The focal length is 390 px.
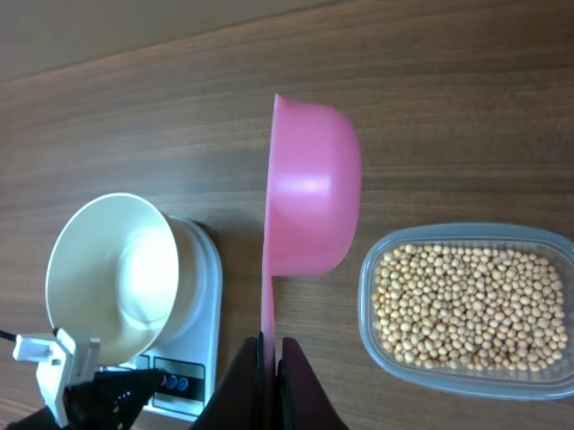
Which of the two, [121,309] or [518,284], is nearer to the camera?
[518,284]

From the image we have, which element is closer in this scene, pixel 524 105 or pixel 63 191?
pixel 524 105

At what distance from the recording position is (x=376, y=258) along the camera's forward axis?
317 millimetres

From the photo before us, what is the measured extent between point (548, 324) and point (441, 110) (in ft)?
0.71

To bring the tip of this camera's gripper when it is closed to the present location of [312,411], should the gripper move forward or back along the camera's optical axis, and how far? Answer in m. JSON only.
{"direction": "back", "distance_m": 0.034}

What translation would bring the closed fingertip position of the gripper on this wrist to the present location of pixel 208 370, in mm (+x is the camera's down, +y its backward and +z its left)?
(129, -307, 78)

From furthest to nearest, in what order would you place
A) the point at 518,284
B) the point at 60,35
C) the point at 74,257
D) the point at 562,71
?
the point at 60,35 → the point at 74,257 → the point at 562,71 → the point at 518,284

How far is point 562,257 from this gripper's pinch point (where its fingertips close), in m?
0.27

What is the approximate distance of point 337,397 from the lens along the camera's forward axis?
372mm

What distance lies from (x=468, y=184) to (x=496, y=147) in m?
0.04

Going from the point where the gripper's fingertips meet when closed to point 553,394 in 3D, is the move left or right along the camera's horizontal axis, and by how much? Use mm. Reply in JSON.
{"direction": "right", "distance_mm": 179}

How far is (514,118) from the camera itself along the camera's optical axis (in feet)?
1.21

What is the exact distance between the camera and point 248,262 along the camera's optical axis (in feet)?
1.42

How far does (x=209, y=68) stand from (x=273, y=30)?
9.6 cm

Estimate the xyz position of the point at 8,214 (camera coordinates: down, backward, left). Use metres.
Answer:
(-0.001, -0.593, 0.441)

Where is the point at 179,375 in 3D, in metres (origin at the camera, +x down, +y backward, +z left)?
(0.173, -0.412, 0.116)

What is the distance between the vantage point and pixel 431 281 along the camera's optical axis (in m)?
0.31

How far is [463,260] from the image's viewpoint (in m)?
0.32

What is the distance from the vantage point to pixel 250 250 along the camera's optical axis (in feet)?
1.43

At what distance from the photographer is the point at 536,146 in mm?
359

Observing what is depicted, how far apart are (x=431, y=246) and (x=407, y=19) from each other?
0.865 feet

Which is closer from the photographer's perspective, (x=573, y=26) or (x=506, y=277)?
(x=506, y=277)

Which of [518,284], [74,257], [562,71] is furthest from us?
[74,257]

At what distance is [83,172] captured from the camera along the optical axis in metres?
0.55

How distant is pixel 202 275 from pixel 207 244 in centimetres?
3.9

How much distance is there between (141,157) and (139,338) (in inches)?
9.63

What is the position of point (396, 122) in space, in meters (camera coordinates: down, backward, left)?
(-0.097, -0.408, -0.113)
